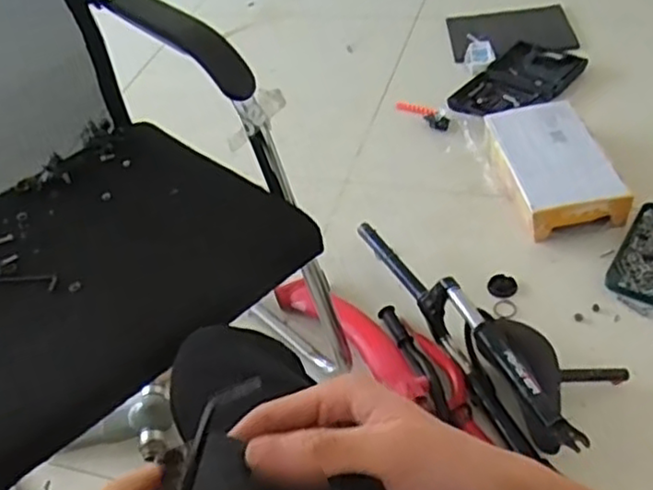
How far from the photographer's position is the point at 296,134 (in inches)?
65.98

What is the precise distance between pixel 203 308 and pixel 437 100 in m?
1.024

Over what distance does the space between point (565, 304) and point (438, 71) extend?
777 mm

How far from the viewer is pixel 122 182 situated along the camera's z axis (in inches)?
37.37

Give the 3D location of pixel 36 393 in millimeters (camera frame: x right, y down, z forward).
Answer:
(-318, 163, 750)

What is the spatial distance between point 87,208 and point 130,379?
264mm

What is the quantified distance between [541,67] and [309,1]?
2.818 ft

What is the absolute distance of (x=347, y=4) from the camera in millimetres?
2131

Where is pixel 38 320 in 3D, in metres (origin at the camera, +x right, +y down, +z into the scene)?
(-0.331, 0.086, 0.786)

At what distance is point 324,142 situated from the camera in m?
1.661

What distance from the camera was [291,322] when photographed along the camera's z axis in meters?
1.317

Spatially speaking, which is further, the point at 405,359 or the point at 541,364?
the point at 405,359

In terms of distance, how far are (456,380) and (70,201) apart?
0.673 meters

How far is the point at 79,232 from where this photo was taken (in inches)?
34.83

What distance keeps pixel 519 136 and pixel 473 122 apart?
0.521ft

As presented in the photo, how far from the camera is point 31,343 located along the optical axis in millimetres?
769

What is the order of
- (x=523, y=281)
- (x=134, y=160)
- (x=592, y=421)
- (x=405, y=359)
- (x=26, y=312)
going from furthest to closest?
(x=523, y=281)
(x=405, y=359)
(x=592, y=421)
(x=134, y=160)
(x=26, y=312)

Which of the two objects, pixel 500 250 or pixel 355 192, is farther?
pixel 355 192

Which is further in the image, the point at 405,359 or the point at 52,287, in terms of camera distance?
the point at 405,359

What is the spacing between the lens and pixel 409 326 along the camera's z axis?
124.1 cm

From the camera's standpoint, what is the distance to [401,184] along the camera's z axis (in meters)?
1.547

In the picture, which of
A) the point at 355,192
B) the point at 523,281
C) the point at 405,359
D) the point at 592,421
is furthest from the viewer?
the point at 355,192

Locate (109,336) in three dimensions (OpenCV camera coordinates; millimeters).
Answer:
(-251, 106, 790)
